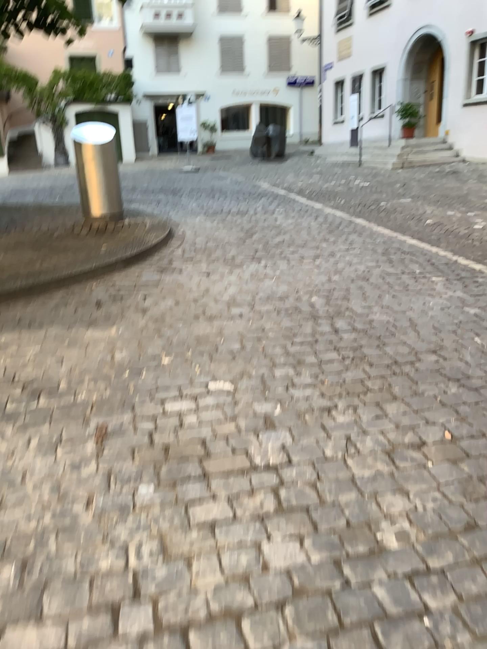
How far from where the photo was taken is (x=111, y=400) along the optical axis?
269cm

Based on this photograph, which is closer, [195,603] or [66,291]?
[195,603]

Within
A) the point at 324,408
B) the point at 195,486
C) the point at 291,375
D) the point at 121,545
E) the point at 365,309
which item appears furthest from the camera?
the point at 365,309

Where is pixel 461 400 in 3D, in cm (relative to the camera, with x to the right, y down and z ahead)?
(113, 43, 278)

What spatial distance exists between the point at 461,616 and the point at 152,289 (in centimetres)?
332

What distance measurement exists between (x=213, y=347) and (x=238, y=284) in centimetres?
132

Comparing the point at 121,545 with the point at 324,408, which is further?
the point at 324,408

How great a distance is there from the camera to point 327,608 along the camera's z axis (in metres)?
1.56

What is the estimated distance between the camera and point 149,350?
10.8 ft

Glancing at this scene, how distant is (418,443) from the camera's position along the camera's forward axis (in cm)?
239

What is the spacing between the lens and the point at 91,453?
2254 millimetres

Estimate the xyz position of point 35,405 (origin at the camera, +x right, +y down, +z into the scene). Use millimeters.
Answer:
(-1007, 430, 2619)

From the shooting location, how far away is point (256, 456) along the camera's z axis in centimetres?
227

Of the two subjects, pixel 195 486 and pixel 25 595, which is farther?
pixel 195 486

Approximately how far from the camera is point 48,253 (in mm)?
4816

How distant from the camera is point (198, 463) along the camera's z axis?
2.21 meters

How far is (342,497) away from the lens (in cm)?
204

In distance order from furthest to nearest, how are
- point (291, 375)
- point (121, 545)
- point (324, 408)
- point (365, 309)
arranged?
point (365, 309), point (291, 375), point (324, 408), point (121, 545)

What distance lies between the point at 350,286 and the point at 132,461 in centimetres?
286

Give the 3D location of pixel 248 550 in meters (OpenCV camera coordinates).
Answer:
(0.02, 0.76, 1.76)

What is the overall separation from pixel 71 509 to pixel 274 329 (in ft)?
6.53

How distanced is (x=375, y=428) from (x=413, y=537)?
2.29 feet

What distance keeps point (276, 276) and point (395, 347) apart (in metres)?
1.64
